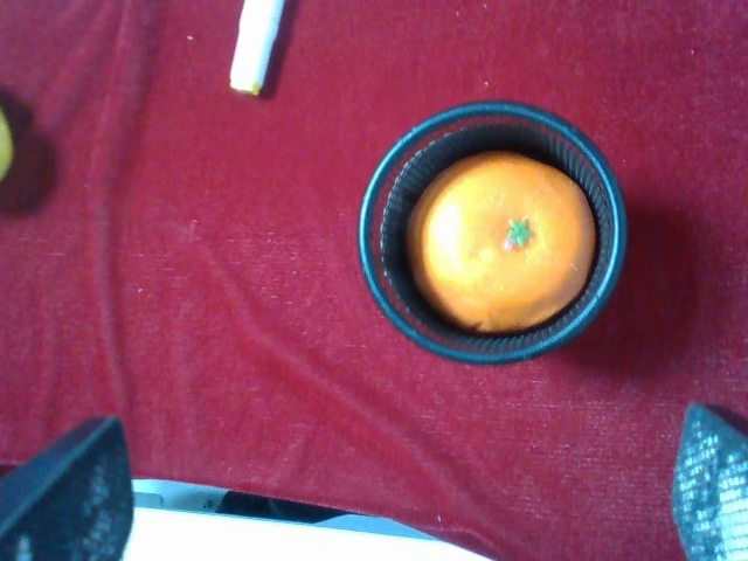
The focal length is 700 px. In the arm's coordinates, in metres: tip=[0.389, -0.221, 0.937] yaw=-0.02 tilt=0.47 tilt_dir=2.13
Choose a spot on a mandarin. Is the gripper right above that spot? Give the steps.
Mandarin: pixel (506, 239)
Where the gripper would land: (482, 372)
Offset right in the image ~ 0.006 m
Offset up in the image ~ 0.047 m
Image right, in the arm's axes = (cos(yaw), sin(yaw)) = (cos(-0.02), sin(-0.02)) = (1.000, -0.020)
Image up, in the arm's axes = (-sin(yaw), cos(yaw)) = (0.020, 1.000)
Move = offset right * image right + offset up * image up = 0.006 * (1.000, -0.020) + 0.047 * (0.020, 1.000) = (0.007, 0.047) m
Goal = tip + move = (0.389, -0.221) + (0.007, 0.047) = (0.396, -0.174) m
Length of the move = sqrt(0.007**2 + 0.047**2) = 0.048 m
Lined up (within 0.02 m)? 0.048 >= 0.02, so no
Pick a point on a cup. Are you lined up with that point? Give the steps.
Cup: pixel (386, 250)
Where the gripper would land: (482, 372)
Offset right in the image ~ -0.037 m
Offset up in the image ~ 0.043 m
Image right, in the arm's axes = (cos(yaw), sin(yaw)) = (cos(-0.02), sin(-0.02)) = (1.000, -0.020)
Image up, in the arm's axes = (-sin(yaw), cos(yaw)) = (0.020, 1.000)
Move = offset right * image right + offset up * image up = -0.037 * (1.000, -0.020) + 0.043 * (0.020, 1.000) = (-0.036, 0.044) m
Goal = tip + move = (0.389, -0.221) + (-0.036, 0.044) = (0.353, -0.177) m
Length of the move = sqrt((-0.036)**2 + 0.044**2) = 0.057 m
Lined up (within 0.02 m)? 0.057 >= 0.02, so no
